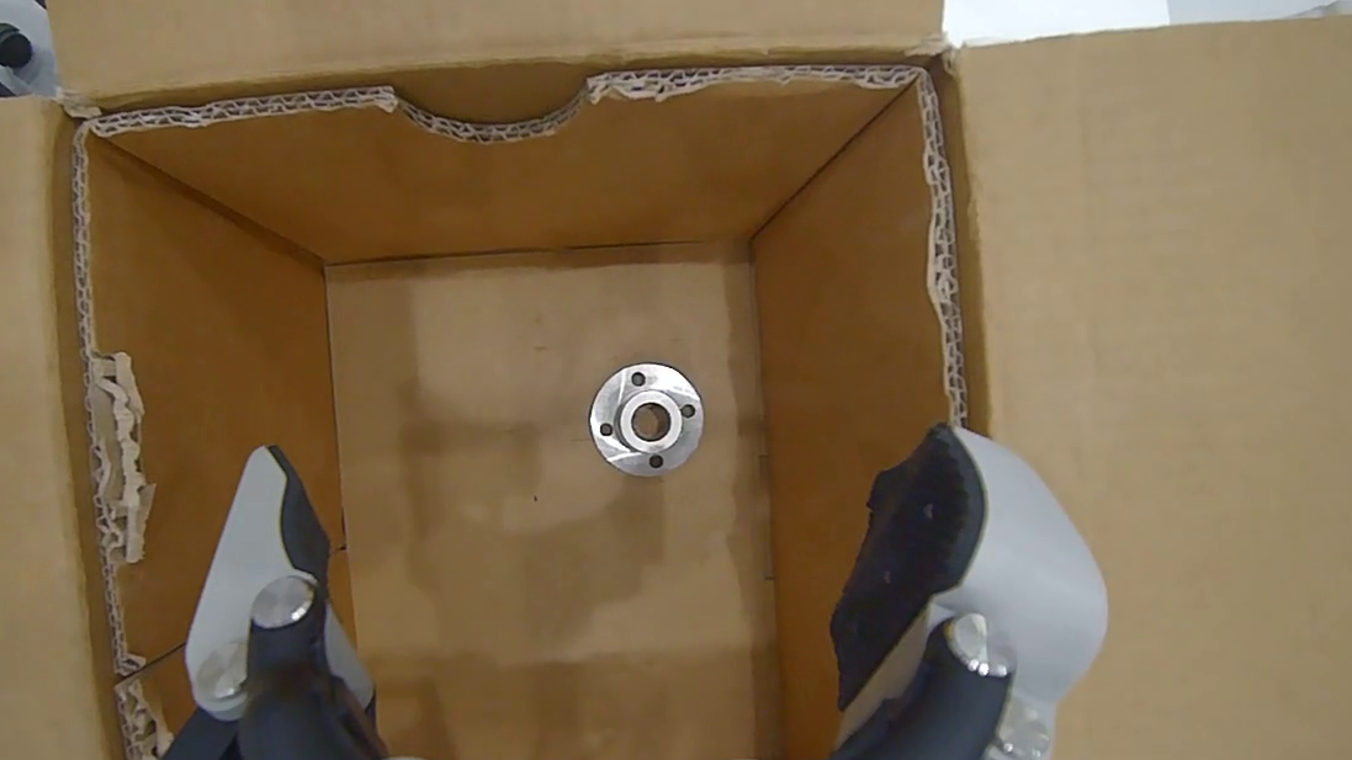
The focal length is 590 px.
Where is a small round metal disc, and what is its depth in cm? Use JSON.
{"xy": [645, 418], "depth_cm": 29.8}
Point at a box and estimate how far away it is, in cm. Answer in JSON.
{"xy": [387, 160], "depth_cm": 18.1}
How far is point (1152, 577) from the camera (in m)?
0.134
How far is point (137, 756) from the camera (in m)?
0.152
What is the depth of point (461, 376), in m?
0.298
